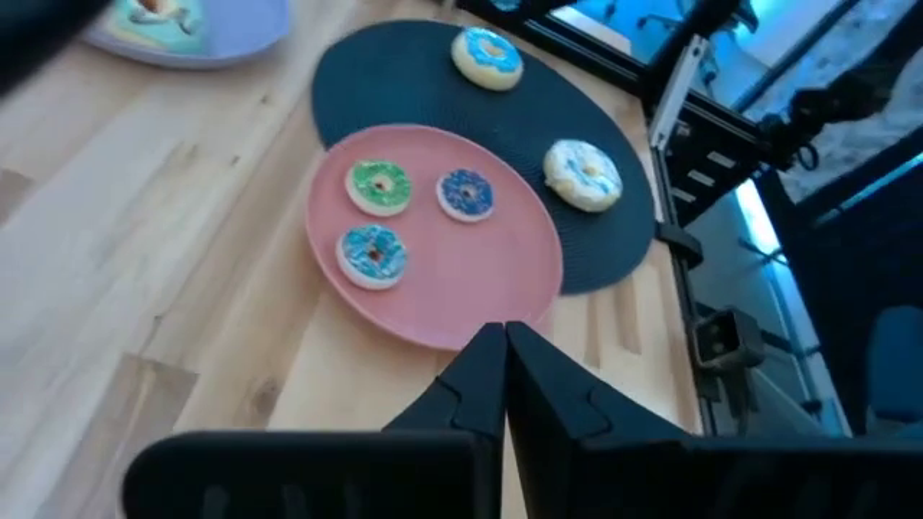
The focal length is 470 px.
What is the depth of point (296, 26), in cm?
46.0
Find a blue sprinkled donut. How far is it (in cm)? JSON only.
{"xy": [463, 188], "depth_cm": 38.9}
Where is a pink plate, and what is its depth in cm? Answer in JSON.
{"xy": [485, 271], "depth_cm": 36.8}
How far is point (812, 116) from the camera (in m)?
0.69
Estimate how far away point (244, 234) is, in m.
0.31
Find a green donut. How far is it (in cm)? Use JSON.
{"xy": [380, 179], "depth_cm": 35.7}
